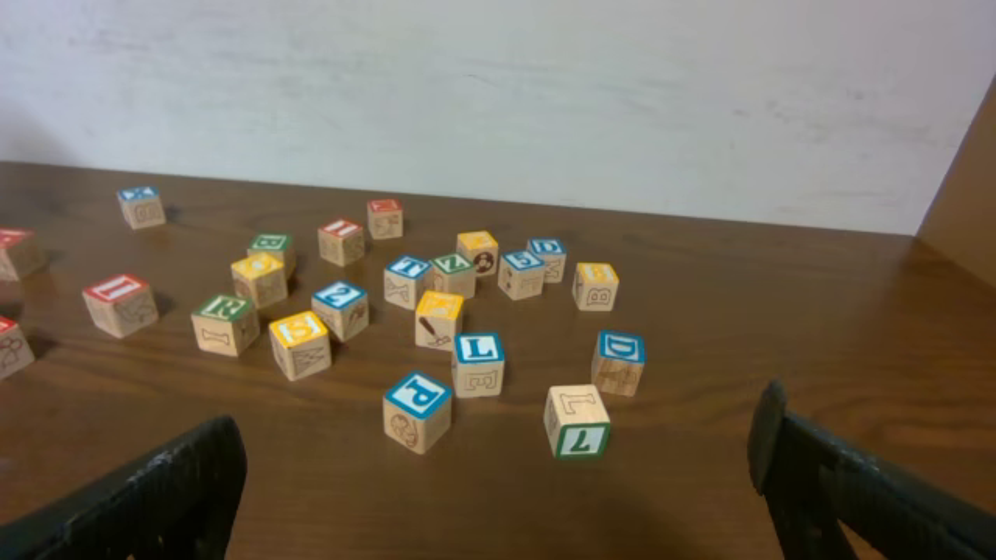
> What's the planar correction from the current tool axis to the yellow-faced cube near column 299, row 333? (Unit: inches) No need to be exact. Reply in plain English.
To line the gripper up with the yellow-faced cube near column 299, row 333 in its own frame, it should move 5 inches to the left and 4 inches down.
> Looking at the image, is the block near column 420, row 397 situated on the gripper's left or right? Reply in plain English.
Aligning the TCP with the block near column 420, row 397 requires a shift to the left.
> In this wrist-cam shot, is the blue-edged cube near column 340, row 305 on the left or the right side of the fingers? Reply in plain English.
To bring the tool in line with the blue-edged cube near column 340, row 305, nudge it left.
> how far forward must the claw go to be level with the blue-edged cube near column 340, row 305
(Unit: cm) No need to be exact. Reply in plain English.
In the pointing direction, the distance still to close between the jaws and the blue-edged cube near column 340, row 305 is 24 centimetres.
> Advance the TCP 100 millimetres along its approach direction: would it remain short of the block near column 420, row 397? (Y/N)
Y
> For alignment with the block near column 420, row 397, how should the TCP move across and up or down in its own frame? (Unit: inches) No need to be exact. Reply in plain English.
The in-plane displacement from the gripper axis to the block near column 420, row 397 amounts to 2 inches to the left and 4 inches down.
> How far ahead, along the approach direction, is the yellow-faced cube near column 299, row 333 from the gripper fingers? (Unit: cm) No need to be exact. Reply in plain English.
The gripper's remaining advance to be level with the yellow-faced cube near column 299, row 333 is 21 centimetres.
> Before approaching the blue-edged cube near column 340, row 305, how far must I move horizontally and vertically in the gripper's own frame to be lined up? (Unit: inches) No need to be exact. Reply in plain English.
The in-plane displacement from the gripper axis to the blue-edged cube near column 340, row 305 amounts to 4 inches to the left and 4 inches down.
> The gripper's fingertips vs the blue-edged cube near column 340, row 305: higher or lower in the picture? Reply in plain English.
In the picture, the gripper's fingertips appear lower than the blue-edged cube near column 340, row 305.
